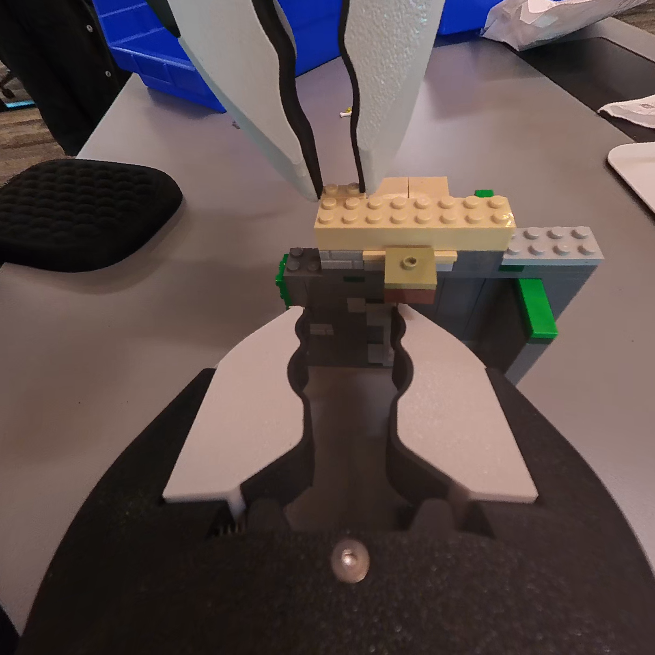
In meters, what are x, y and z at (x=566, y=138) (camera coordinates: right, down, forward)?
(0.232, -0.181, 0.301)

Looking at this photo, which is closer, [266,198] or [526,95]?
[266,198]

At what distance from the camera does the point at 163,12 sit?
0.085 metres

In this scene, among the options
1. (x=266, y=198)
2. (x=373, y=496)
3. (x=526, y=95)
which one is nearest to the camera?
(x=373, y=496)

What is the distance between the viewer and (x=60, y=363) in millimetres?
216

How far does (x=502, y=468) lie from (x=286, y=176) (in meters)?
0.108

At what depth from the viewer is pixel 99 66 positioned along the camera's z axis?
3.327 ft

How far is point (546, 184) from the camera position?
263mm

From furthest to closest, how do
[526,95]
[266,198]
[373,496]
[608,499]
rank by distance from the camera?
1. [526,95]
2. [266,198]
3. [373,496]
4. [608,499]

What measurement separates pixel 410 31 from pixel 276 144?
4.5 centimetres

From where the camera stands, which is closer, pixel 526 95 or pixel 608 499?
pixel 608 499

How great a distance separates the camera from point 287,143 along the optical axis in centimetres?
10.1

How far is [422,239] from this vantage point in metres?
0.107

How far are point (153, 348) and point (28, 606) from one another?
4.89 inches

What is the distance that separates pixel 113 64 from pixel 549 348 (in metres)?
1.410

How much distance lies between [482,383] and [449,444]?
0.024m

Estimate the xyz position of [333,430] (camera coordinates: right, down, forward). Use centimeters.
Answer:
(0.4, 5.3, 16.6)

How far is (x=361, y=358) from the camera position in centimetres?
17.5

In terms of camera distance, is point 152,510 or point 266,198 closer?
point 152,510

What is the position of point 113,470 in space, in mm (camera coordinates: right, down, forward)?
(-43, 29, 69)

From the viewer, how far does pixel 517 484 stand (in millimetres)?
61

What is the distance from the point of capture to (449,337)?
0.338 ft

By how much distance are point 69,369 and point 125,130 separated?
34.7 cm
